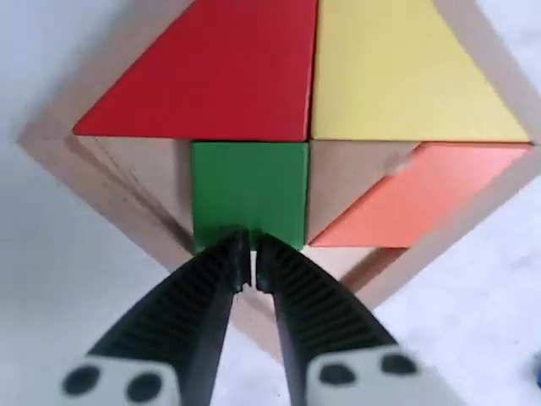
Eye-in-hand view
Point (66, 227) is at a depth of 136 millimetres.
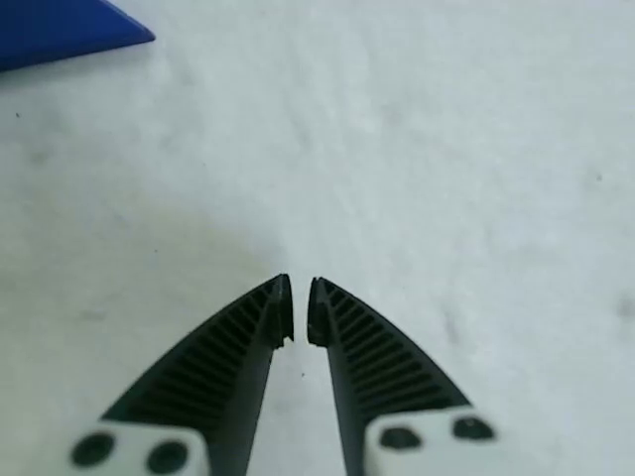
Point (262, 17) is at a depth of 136 millimetres.
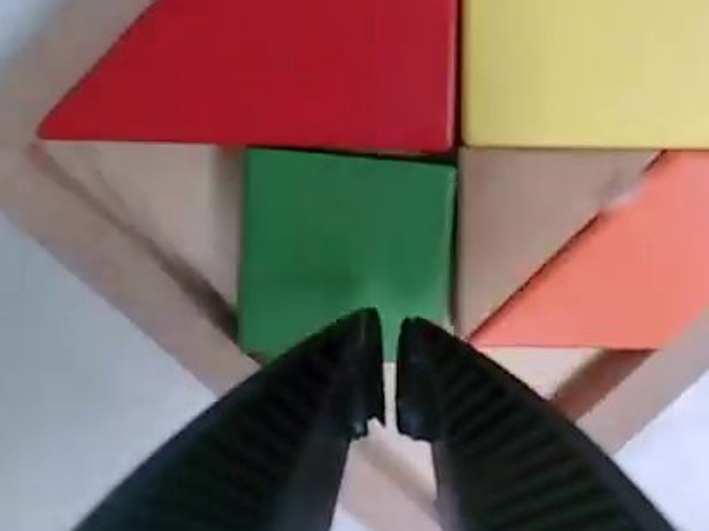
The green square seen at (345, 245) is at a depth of 137 millimetres.
